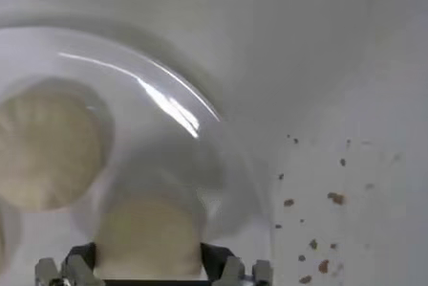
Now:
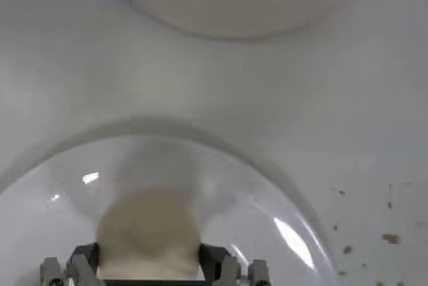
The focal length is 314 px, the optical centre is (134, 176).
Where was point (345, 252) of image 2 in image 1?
[286, 204]
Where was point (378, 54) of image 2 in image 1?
out of view
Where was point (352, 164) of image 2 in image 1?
[314, 112]
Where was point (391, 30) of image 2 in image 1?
out of view
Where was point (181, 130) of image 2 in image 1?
[131, 41]
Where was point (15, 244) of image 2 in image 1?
out of view
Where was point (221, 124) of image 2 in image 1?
[178, 43]
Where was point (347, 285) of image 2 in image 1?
[280, 239]
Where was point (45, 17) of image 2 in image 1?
out of view
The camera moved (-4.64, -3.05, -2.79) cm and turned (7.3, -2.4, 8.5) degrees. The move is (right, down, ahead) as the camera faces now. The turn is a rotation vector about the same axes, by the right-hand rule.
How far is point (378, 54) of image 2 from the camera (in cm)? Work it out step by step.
Match in image 1: out of view, so can't triangulate
Estimated depth ≈ 29.4 cm
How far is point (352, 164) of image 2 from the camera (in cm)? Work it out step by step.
Match in image 1: (314, 112)
Lens distortion: small
Without the rotation = (314, 112) rotated by (-7.3, 2.4, -8.5) degrees = (319, 125)
Shift in y = 125 - 164 = -39 px
Pixels from centre = 125 - 176 = -51 px
Depth = (focal length · move down - pixels from centre · move ahead) / shift = (314 · (-3.05) - (-51) · (-2.79)) / (-39) = (-957.7 - 142.29) / (-39) = -1099.99 / (-39) = 28.2 cm
